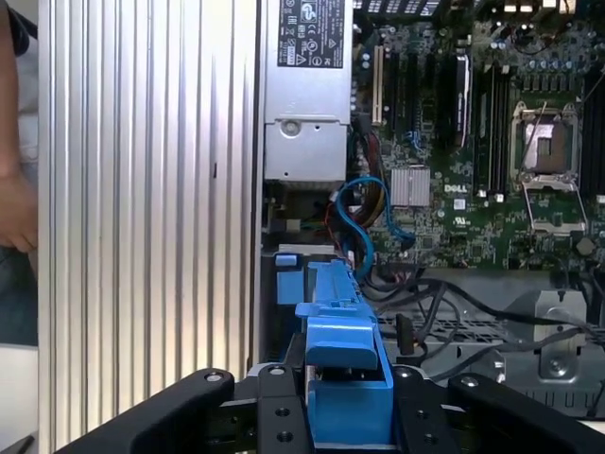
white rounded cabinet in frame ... No
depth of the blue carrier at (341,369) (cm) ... 11.1
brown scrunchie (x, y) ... No brown scrunchie in view
